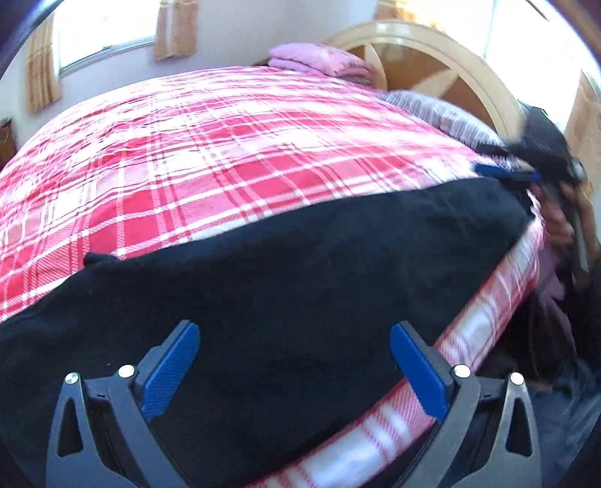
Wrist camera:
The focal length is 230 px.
Operator: Is the point at x=191, y=413 less than 40 mm from the camera? Yes or no?
Robot: No
Operator: Next, the distance between the point at x=355, y=191 and the point at x=191, y=413.
Robot: That's roughly 247 mm.
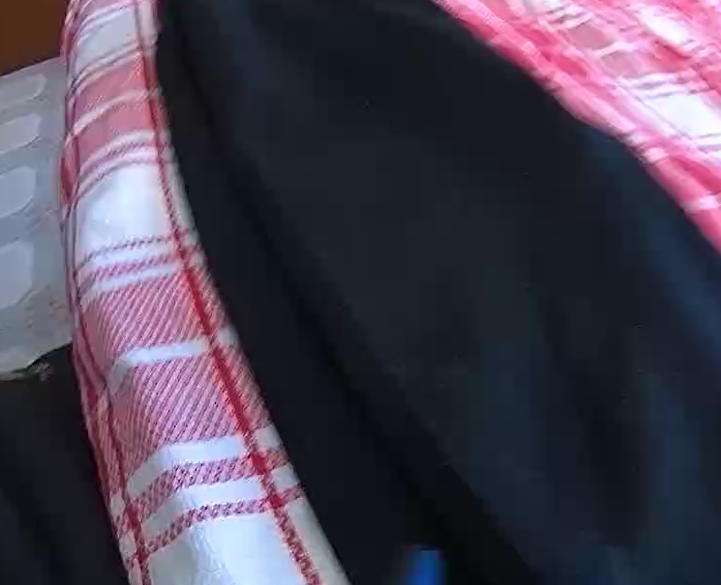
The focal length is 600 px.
Operator: Is the point at x=37, y=289 less than 2000 mm from the camera? Yes or no?
Robot: Yes
Operator: Next, the distance between the point at x=710, y=556 and the point at x=37, y=289.
Robot: That's roughly 1150 mm.
